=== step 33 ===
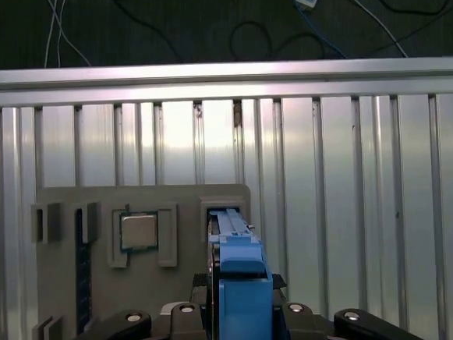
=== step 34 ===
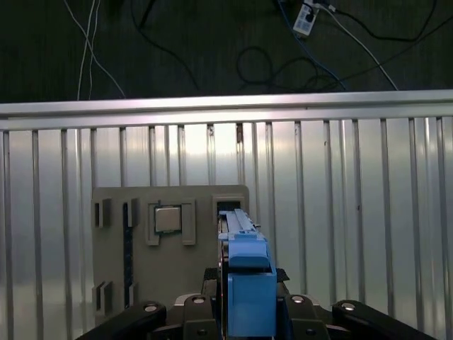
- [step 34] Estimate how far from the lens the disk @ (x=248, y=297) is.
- The disk @ (x=248, y=297) sits about 12.0 centimeters away.
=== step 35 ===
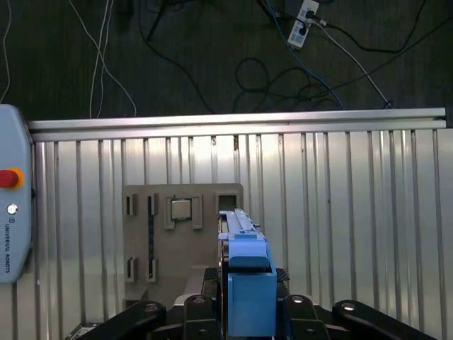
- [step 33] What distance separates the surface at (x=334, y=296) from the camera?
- Looks like 31.3 centimeters.
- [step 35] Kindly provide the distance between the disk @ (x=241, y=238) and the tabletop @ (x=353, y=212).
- I get 42.9 centimeters.
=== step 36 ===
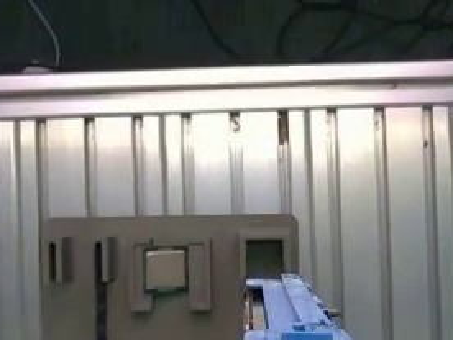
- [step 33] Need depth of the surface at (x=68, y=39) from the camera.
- Looks like 113.1 centimeters.
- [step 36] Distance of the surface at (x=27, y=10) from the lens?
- 141.6 centimeters from the camera.
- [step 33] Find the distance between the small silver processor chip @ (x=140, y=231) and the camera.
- About 28.7 centimeters.
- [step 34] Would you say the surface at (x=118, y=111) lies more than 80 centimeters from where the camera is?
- no
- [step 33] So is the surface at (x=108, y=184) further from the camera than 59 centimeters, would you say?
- no
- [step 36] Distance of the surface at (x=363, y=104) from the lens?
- Looks like 53.7 centimeters.
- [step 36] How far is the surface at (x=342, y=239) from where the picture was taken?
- 53.3 centimeters.
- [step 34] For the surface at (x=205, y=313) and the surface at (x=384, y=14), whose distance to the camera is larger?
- The surface at (x=384, y=14) is the farther one.
